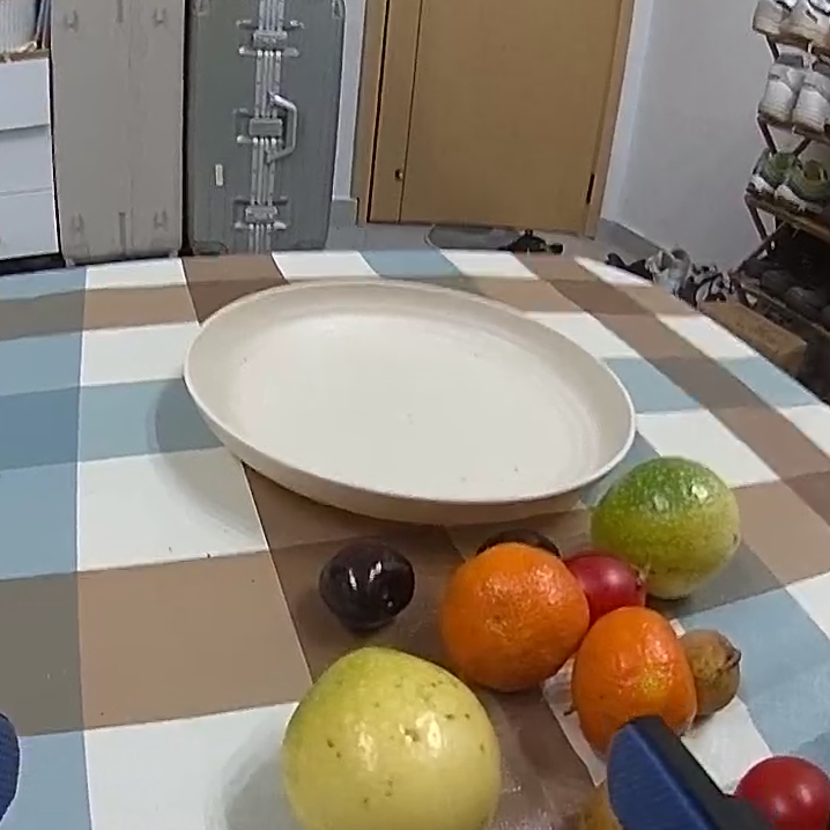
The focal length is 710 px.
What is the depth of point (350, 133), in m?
2.429
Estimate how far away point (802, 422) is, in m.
0.471
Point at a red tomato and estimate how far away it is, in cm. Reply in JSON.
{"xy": [788, 787], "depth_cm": 18.4}
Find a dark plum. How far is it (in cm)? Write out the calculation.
Pixel: (364, 584)
Edge pixels: (333, 614), (401, 553)
Size in the image = sqrt((401 - 333)^2 + (614 - 553)^2) = 91 px
Real size ≈ 3.6 cm
Distance from the camera = focal length * real size / size in the image = 710 * 3.6 / 91 = 28.1 cm
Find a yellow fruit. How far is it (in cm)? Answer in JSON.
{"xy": [390, 746], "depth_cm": 17.6}
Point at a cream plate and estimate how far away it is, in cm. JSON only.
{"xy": [377, 397], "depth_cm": 41.9}
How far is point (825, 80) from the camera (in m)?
1.327
